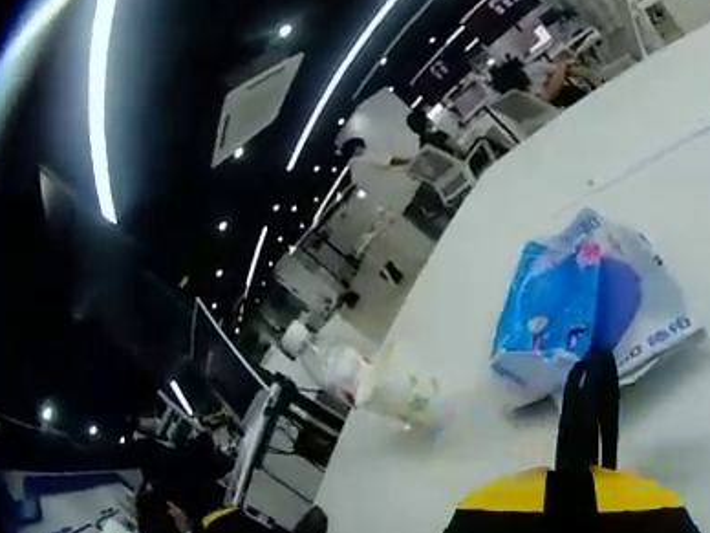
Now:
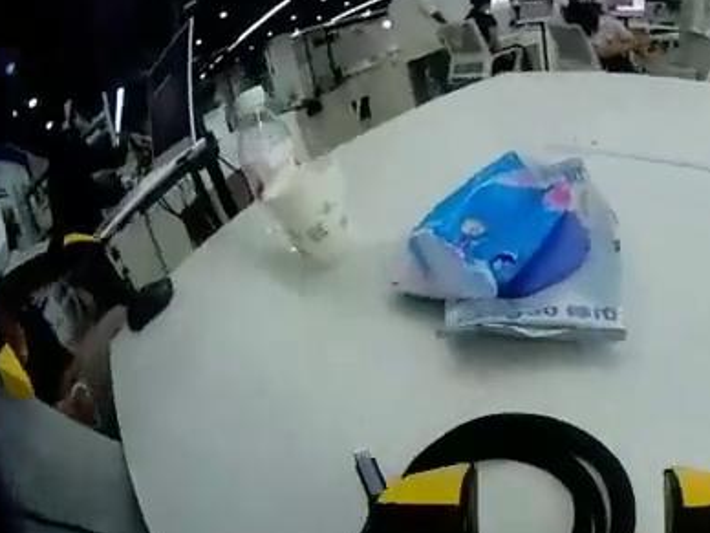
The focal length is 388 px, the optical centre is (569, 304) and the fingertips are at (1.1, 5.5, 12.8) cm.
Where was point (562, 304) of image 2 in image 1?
[642, 340]
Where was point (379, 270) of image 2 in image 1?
[484, 403]
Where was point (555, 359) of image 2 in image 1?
[660, 390]
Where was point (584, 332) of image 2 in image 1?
[671, 352]
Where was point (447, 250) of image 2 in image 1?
[526, 357]
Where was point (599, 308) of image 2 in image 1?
[672, 323]
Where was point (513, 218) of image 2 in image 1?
[564, 295]
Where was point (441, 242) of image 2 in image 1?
[518, 353]
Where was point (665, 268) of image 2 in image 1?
[708, 250]
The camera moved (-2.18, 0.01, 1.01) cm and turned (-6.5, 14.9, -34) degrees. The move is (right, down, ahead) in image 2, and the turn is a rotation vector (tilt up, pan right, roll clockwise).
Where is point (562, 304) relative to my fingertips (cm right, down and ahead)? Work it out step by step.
Same point in image 1: (642, 340)
Lens distortion: small
Corrected for the turn = (642, 340) rotated by (6.5, -14.9, 34) degrees = (526, 303)
Shift in x = 526 − 562 = -36 px
Pixels from centre = 526 − 569 = -43 px
Depth = (focal length × move right − pixels from centre × move ahead) ÷ shift = (388 × (-2.18) − (-43) × 1.01) ÷ (-36) = (-845.84 − (-43.43)) ÷ (-36) = -802.41 ÷ (-36) = 22.3 cm
Right of the camera = (x − centre x) × depth ÷ focal length = (562 − 569) × 22.3 ÷ 388 = -0.4 cm
Down from the camera = (y − centre y) × depth ÷ focal length = (304 − 304) × 22.3 ÷ 388 = 0.0 cm
Offset = (right, down, depth) − fingertips = (-0.4, 0.0, 22.3) − (1.1, 5.5, 12.8) = (-1.5, -5.5, 9.5) cm
Between the fingers? no
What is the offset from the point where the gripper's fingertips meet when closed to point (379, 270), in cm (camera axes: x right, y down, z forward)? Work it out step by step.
Same point in image 1: (484, 403)
Lens distortion: too large to triangulate
Depth ≈ 29.1 cm
Right of the camera ≈ -15.6 cm
Down from the camera ≈ -2.8 cm
Offset = (right, down, depth) − fingertips = (-15.6, -2.8, 29.1) − (1.1, 5.5, 12.8) = (-16.7, -8.3, 16.3) cm
Between the fingers? no
